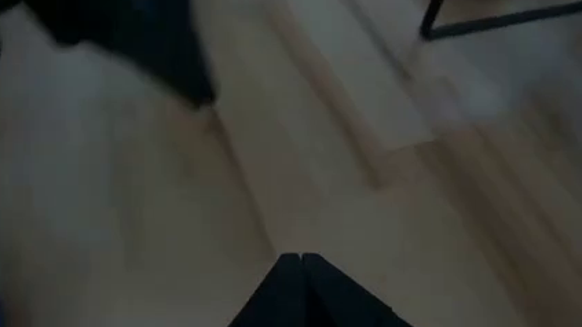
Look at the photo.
What's the z-distance of the surface at x=76, y=198 from the camera? Measure in metres. A rough figure will do. Digits only.

0.24

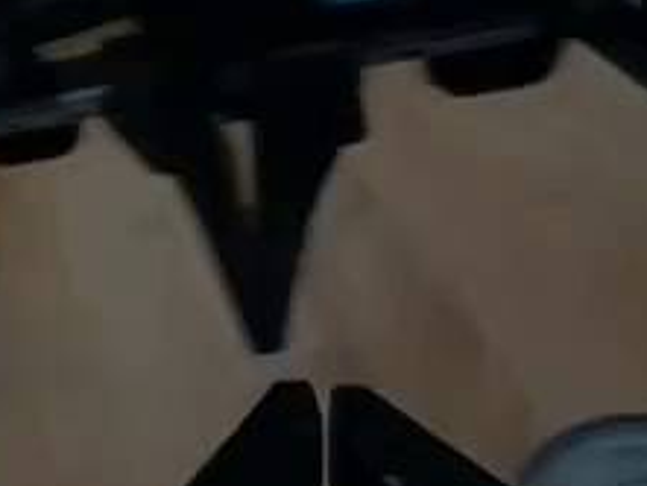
What's the z-distance of the surface at x=519, y=247 from the camera? Measure in metres. A rough figure will do. Digits only.

0.41

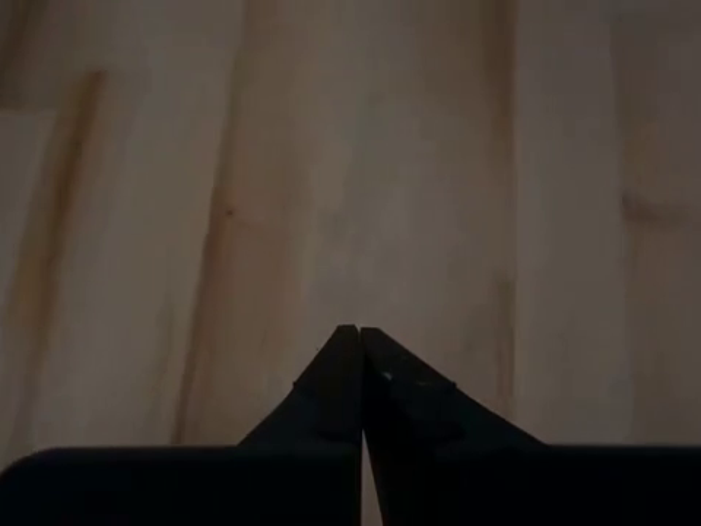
What's the z-distance of the surface at x=187, y=406 from the camera? Measure in metres. A rough figure will do. Digits only.

0.20

